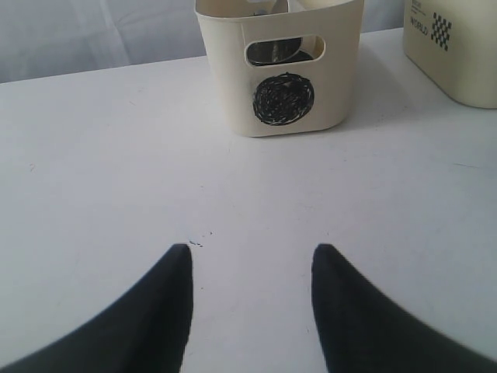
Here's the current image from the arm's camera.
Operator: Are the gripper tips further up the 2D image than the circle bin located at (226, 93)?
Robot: no
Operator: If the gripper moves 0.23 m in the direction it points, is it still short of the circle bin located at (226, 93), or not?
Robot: yes
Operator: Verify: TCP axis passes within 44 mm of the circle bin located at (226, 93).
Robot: yes
